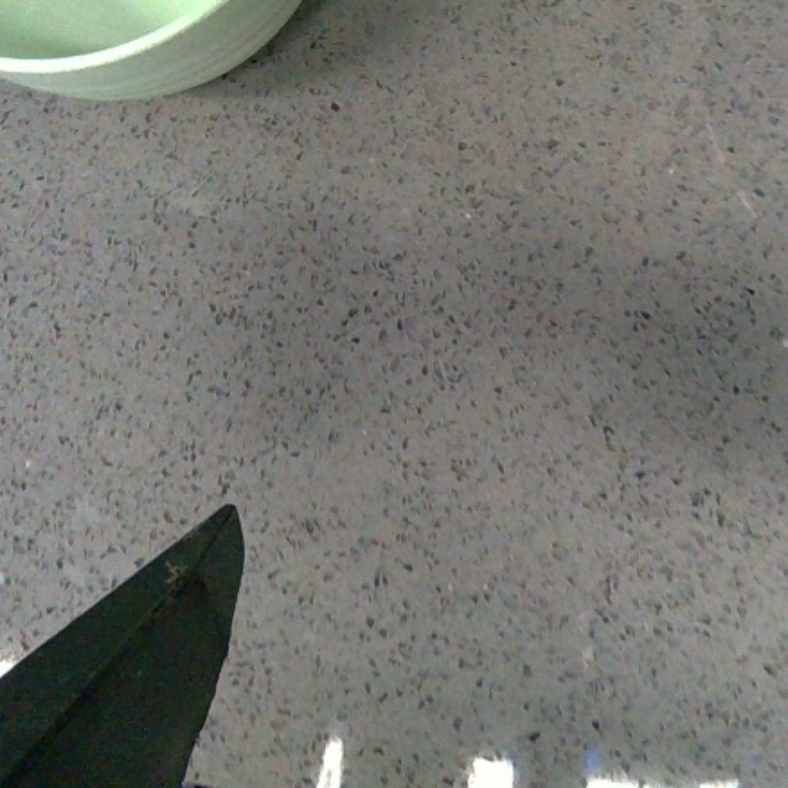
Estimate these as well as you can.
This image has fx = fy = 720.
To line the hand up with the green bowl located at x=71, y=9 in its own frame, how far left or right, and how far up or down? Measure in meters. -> Left by 0.133 m; up by 0.055 m
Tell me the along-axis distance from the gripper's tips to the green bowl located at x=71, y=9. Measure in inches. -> Roughly 6.9 in
